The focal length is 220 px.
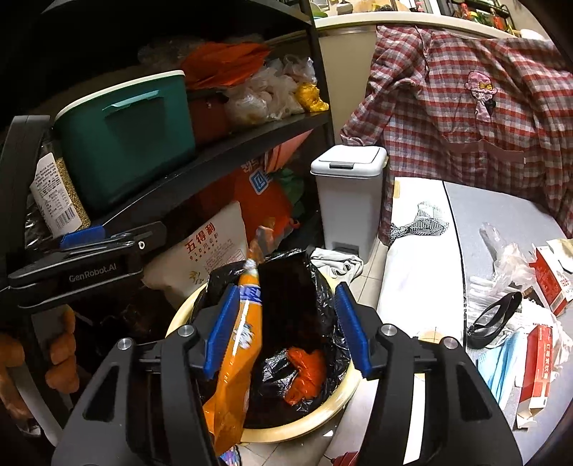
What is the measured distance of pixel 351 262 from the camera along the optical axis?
0.679 metres

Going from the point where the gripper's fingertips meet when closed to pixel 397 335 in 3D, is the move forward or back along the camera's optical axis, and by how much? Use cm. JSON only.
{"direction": "back", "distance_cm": 6.0}

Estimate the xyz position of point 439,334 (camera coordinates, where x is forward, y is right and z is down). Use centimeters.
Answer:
(17.8, 16.5, 10.7)

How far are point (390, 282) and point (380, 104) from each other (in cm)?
54.9

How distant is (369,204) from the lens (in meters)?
0.563

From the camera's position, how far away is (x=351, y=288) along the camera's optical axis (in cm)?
62.3

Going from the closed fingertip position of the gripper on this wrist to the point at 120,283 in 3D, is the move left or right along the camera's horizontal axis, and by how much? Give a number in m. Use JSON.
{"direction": "left", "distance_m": 0.084}

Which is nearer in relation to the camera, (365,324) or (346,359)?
(365,324)

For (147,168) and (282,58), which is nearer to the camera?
(147,168)

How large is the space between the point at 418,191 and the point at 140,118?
536 mm

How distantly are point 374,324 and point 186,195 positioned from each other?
28.9 cm

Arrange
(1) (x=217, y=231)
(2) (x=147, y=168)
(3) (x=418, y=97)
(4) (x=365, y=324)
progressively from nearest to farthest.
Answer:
(4) (x=365, y=324) < (2) (x=147, y=168) < (1) (x=217, y=231) < (3) (x=418, y=97)

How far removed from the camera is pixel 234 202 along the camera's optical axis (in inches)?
18.83

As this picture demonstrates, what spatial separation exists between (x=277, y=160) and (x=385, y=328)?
51.7cm

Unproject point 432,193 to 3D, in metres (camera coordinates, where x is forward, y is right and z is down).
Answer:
(0.405, 0.324, -0.092)

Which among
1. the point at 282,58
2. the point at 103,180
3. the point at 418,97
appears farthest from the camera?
the point at 282,58

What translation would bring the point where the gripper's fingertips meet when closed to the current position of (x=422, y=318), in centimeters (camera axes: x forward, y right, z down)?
(7.4, 15.4, 5.8)

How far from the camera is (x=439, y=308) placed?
8.03 inches

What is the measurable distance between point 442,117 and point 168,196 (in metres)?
0.716

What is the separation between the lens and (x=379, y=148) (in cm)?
60.8

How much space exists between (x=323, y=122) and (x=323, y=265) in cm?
46.4

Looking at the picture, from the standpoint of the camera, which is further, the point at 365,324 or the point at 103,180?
the point at 103,180

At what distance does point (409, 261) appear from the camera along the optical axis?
285mm

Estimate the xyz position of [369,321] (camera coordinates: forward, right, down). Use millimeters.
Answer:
(82, 34, 35)

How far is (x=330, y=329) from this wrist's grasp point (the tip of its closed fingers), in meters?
0.157

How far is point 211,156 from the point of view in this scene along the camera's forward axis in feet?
1.069

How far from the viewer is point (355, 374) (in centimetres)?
19.2
